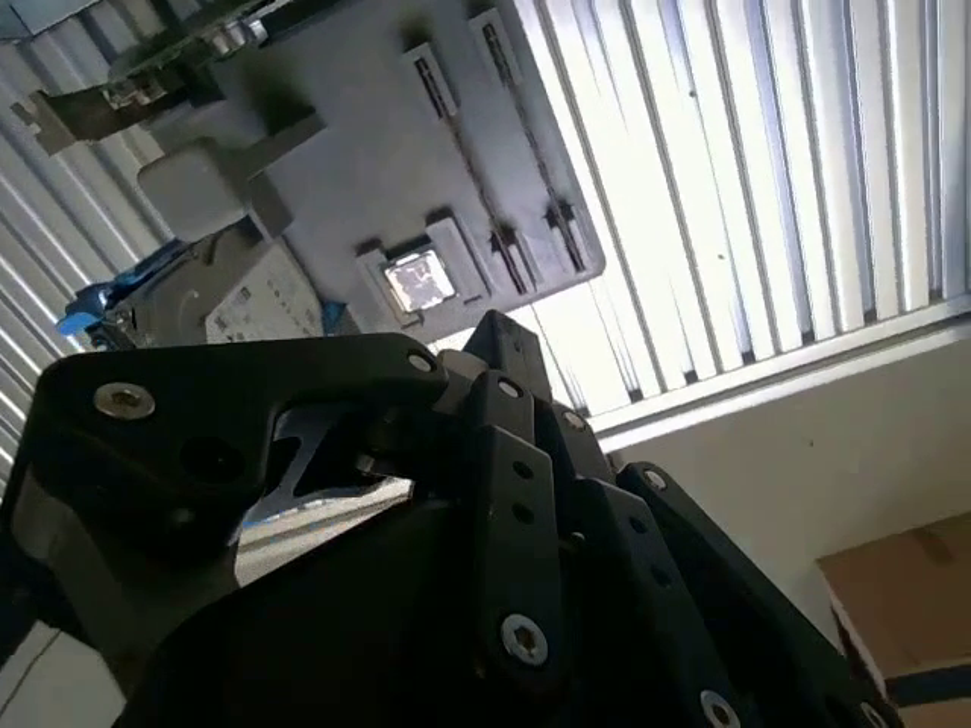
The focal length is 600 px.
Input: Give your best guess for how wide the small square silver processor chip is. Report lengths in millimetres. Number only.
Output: 35
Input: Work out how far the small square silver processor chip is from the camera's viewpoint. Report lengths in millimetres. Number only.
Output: 356
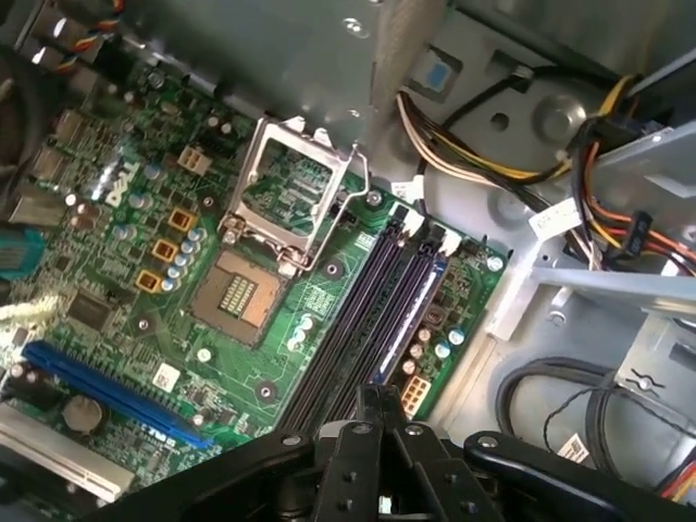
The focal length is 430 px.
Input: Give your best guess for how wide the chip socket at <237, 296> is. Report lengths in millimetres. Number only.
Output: 40
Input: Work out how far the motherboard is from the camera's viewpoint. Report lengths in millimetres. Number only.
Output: 226
